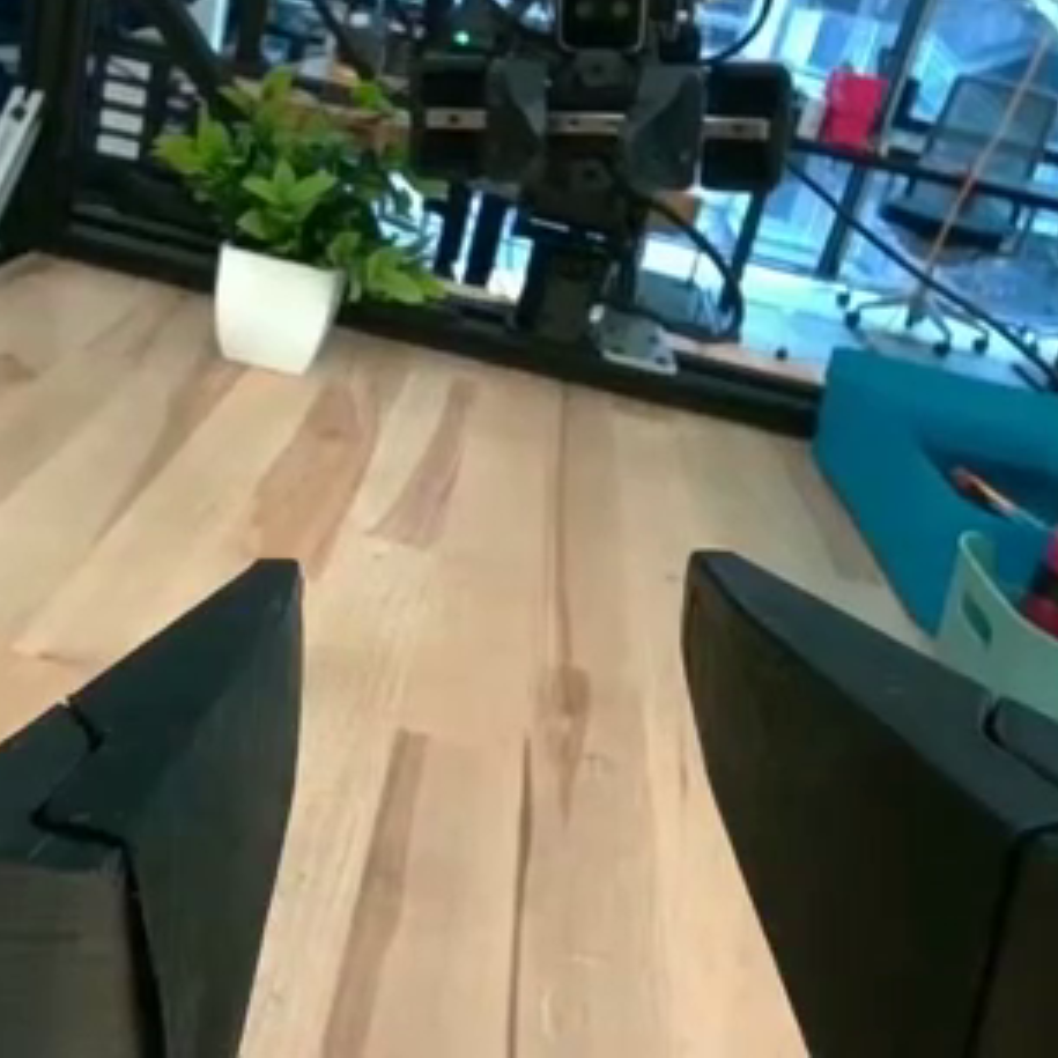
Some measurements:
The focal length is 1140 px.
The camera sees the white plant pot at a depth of 63.9 cm.
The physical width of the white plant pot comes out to 6.6 cm.
